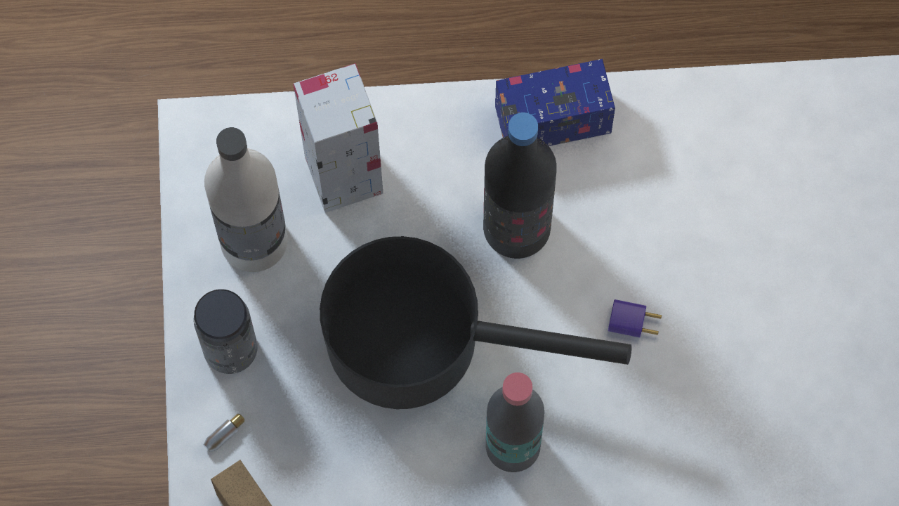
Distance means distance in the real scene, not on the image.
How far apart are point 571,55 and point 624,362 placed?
1.317 m

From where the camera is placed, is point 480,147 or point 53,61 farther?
point 53,61

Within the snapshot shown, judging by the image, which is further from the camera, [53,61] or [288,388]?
[53,61]

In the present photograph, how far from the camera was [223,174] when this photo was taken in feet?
8.623

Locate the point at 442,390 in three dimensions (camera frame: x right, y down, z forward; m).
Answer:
(-0.008, 0.149, 2.766)

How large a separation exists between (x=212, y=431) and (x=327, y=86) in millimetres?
405

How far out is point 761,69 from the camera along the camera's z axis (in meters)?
2.919

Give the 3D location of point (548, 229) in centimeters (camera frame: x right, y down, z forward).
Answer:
(11.0, -2.6, 281.8)

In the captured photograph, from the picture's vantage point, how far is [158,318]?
379.6cm

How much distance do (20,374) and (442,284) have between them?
1137mm

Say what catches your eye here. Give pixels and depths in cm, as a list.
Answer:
- bottle (514,424): 261.4 cm

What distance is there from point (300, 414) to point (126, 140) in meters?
1.201

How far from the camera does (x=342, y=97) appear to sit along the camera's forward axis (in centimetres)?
267.7

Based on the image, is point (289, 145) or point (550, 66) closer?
point (289, 145)

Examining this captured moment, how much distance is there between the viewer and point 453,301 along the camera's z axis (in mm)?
2825

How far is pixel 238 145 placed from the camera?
2.568 m

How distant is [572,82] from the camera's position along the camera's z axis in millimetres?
2831

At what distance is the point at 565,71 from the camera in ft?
9.302
